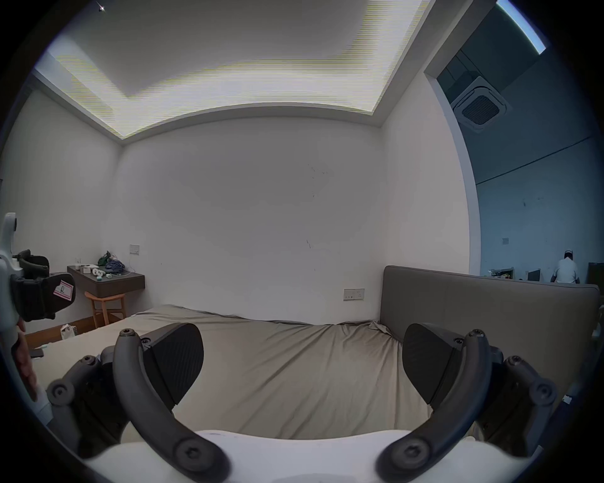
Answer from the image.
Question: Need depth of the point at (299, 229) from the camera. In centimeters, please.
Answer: 139.6

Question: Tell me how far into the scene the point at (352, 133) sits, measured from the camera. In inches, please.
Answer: 57.4

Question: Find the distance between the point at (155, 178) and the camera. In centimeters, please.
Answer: 137.7

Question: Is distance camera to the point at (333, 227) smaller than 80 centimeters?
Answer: nope

